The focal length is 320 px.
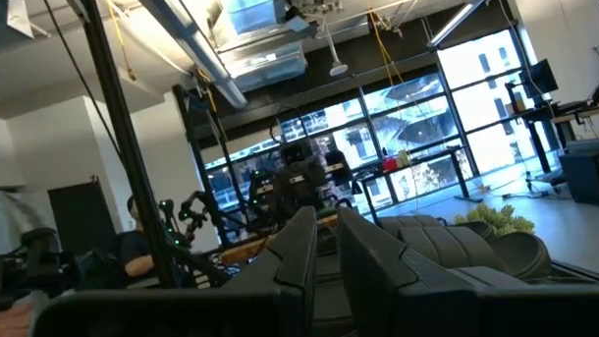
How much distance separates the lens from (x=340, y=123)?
13.473 feet

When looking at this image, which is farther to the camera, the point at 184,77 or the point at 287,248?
the point at 184,77

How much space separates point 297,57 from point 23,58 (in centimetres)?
252.0

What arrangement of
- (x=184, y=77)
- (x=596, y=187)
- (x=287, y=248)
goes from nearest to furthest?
(x=287, y=248)
(x=596, y=187)
(x=184, y=77)

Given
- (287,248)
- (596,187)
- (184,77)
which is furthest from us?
(184,77)

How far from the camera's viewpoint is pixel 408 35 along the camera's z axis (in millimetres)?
4024

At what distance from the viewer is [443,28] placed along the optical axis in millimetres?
3883

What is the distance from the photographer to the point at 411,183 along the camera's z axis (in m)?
3.86

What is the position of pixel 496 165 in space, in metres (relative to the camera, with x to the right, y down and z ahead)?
(2.481, -0.037, 3.962)

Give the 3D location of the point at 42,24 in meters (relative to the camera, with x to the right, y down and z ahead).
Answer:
(-1.918, -1.078, 2.376)

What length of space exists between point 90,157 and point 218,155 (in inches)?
49.81

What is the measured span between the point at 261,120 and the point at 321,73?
3.195 ft

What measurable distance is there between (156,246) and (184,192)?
9.907 ft

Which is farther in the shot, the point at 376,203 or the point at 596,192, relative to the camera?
the point at 376,203

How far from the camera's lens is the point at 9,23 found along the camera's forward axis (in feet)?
6.53

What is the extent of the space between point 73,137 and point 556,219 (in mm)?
4515

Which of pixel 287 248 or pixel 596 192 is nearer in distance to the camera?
pixel 287 248

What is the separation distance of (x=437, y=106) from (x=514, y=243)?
4.14m

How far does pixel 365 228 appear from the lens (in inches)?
3.37

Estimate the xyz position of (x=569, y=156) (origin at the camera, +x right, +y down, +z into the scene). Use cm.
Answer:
(236.5, -10.3, 273.7)

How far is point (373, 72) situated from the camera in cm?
404.5

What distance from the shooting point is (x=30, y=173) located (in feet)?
10.60

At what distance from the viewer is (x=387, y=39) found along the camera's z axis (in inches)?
158.69
